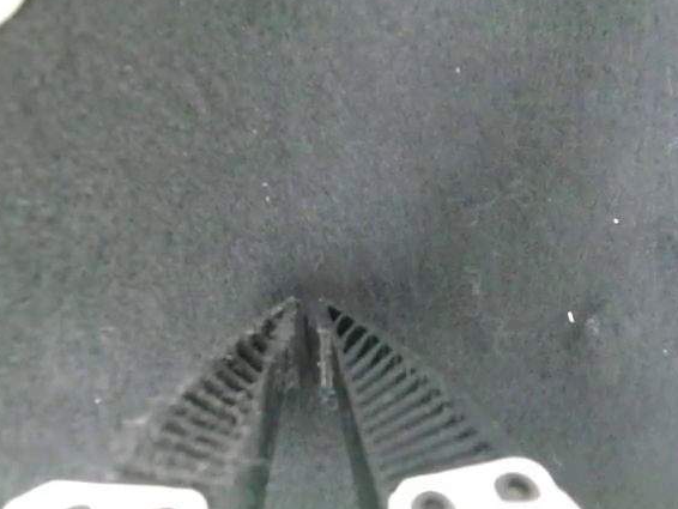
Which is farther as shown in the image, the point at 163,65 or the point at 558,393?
the point at 558,393

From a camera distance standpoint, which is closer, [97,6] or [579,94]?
[97,6]

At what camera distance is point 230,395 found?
9.7 centimetres

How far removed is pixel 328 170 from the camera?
13.3cm

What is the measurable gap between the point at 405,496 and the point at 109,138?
0.098 meters

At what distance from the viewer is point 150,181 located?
0.413 ft

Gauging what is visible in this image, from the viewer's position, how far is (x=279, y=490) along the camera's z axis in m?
0.135

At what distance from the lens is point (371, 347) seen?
11.2 centimetres

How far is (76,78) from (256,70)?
4.0cm

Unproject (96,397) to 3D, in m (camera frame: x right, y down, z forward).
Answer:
(-0.056, 0.033, 0.127)

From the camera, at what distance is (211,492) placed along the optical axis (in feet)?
0.260

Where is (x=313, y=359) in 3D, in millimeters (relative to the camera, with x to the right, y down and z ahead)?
(-6, 24, 125)

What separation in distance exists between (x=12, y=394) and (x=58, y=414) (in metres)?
0.011

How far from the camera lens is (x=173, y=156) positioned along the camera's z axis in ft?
0.415

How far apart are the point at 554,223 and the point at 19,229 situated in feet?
0.428

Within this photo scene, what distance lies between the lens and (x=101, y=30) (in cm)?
12.2

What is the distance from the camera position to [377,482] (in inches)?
3.26

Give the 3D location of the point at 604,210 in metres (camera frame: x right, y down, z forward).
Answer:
(0.073, -0.012, 0.148)

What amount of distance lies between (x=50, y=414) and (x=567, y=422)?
0.428ft

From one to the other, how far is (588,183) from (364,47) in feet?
0.231
